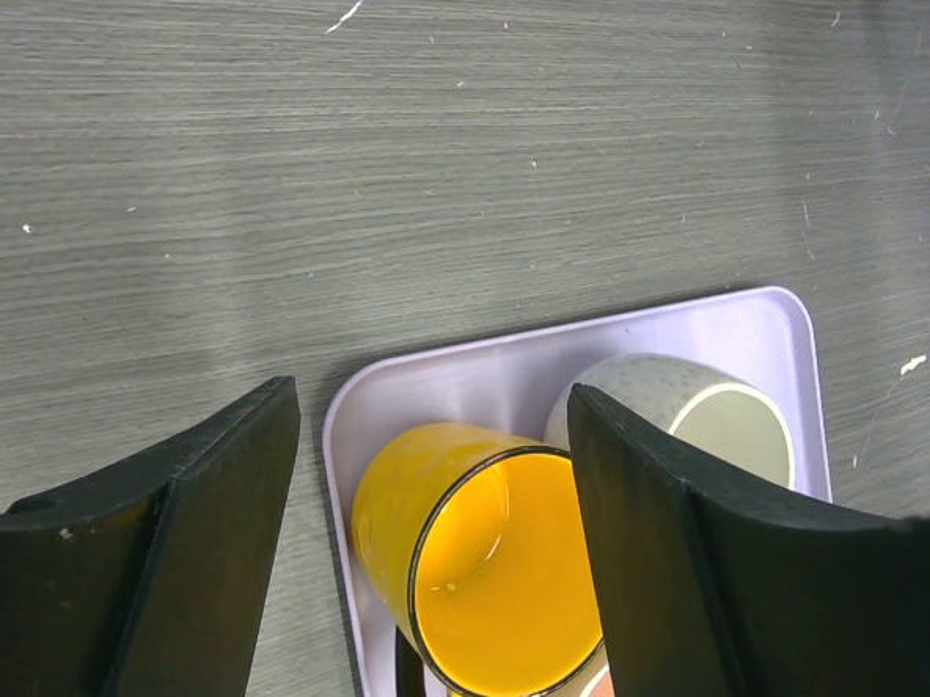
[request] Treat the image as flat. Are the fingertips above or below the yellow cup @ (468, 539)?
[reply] Above.
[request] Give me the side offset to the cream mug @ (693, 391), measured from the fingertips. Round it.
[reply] 10 centimetres to the right.
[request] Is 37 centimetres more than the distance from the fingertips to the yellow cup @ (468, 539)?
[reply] yes
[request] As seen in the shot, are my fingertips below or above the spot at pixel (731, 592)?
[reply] Above.
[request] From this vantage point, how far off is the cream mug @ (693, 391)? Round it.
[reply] 24 centimetres.
